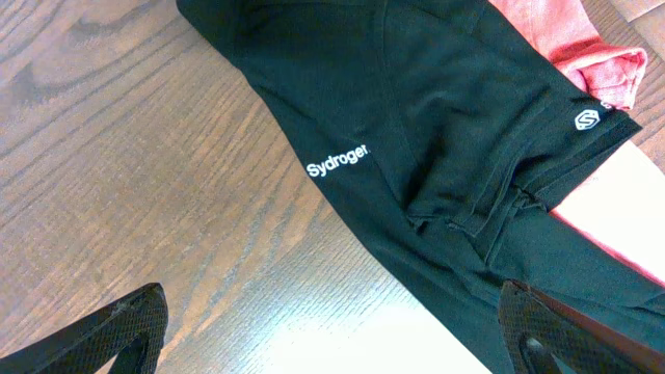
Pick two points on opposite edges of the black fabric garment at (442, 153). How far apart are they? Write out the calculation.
Actual size ≈ 22.2 cm
Opposite edges: (359, 238), (539, 56)
Apparent size = √((539 − 359)² + (238 − 56)²) = 256 px
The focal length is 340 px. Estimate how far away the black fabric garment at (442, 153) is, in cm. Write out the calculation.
Distance = focal length × actual size ÷ apparent size = 340 × 22.2 ÷ 256 = 29.5 cm
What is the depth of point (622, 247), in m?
0.300
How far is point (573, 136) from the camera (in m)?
0.294
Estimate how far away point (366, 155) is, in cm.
30.2
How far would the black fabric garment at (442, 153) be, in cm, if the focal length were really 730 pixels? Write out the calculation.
Distance = focal length × actual size ÷ apparent size = 730 × 22.2 ÷ 256 = 63.3 cm
